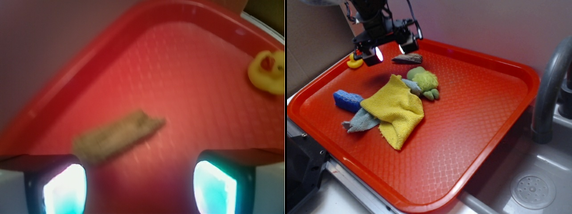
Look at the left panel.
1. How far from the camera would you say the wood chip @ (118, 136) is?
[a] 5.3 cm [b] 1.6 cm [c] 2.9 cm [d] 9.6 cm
[d] 9.6 cm
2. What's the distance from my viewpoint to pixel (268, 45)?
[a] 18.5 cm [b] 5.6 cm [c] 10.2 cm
[c] 10.2 cm
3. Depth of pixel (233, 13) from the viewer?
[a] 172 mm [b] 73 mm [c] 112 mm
[c] 112 mm
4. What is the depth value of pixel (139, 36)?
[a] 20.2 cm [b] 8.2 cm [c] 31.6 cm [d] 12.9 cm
[d] 12.9 cm
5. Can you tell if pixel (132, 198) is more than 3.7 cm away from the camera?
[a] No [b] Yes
[b] Yes
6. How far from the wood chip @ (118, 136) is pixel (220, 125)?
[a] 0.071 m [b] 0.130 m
[a] 0.071 m
